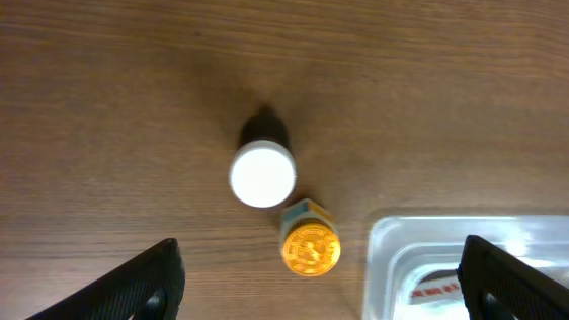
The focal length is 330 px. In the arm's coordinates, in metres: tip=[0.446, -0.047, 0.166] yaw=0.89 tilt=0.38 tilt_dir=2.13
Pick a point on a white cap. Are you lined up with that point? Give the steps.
White cap: at (261, 172)
Where the gripper would land: (295, 159)
Error right in the picture: about -0.021 m
Error up in the picture: about 0.011 m, ignoring height (the point only appears below the landing spot because of the viewpoint)
Picture right, in the arm's axes = (cos(yaw), sin(yaw)) = (cos(0.89), sin(0.89)) = (0.629, 0.777)
Picture up, in the arm's axes = (-sin(yaw), cos(yaw)) = (-0.777, 0.629)
Move = error right * picture right + error up * picture up = -0.021 * (0.629, 0.777) + 0.011 * (-0.777, 0.629) = (-0.022, -0.009) m
Goal = tip + move = (0.446, -0.047) + (-0.022, -0.009) = (0.424, -0.056) m
Distance to move = sqrt((-0.022)^2 + (-0.009)^2) = 0.024 m
Lined up (within 0.02 m)? 0.024 >= 0.02, so no
